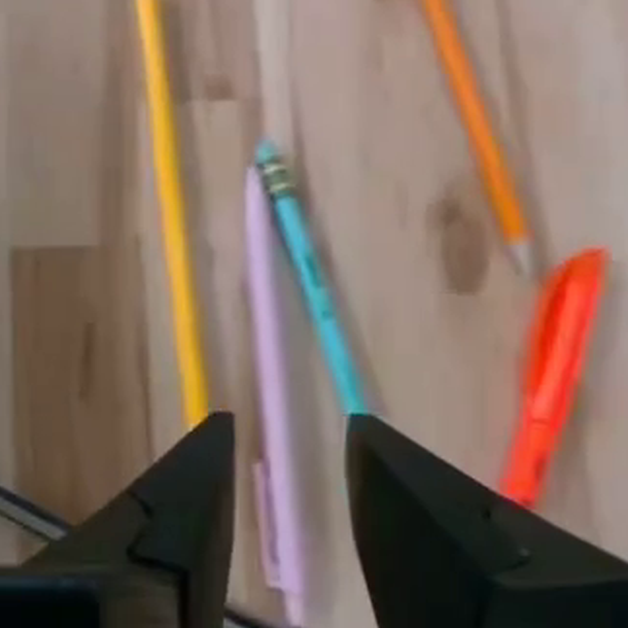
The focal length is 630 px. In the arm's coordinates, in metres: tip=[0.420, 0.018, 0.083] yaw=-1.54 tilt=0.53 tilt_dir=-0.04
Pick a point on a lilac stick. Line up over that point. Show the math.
Lilac stick: at (267, 350)
Going straight down, the gripper lands at: (266, 447)
Error right in the image: about 0.001 m
Error up in the image: about 0.030 m
Image right, in the arm's axes = (cos(yaw), sin(yaw)) = (cos(-1.54), sin(-1.54)) = (0.031, -1.000)
Image up, in the arm's axes = (-sin(yaw), cos(yaw)) = (1.000, 0.031)
Move = error right * image right + error up * image up = 0.001 * (0.031, -1.000) + 0.030 * (1.000, 0.031) = (0.030, 0.000) m
New position = tip + move = (0.420, 0.018) + (0.030, 0.000) = (0.450, 0.018) m
Length of the move = sqrt(0.030^2 + 0.000^2) = 0.030 m
Lined up to begin with (within 0.02 m)? 0.030 >= 0.02, so no
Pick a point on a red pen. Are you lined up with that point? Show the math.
Red pen: at (555, 370)
Going straight down, the gripper lands at: (266, 447)
Error right in the image: about 0.093 m
Error up in the image: about 0.024 m
Image right, in the arm's axes = (cos(yaw), sin(yaw)) = (cos(-1.54), sin(-1.54)) = (0.031, -1.000)
Image up, in the arm's axes = (-sin(yaw), cos(yaw)) = (1.000, 0.031)
Move = error right * image right + error up * image up = 0.093 * (0.031, -1.000) + 0.024 * (1.000, 0.031) = (0.027, -0.092) m
New position = tip + move = (0.420, 0.018) + (0.027, -0.092) = (0.447, -0.074) m
Length of the move = sqrt(0.027^2 + (-0.092)^2) = 0.096 m
Lined up (within 0.02 m)? 0.096 >= 0.02, so no
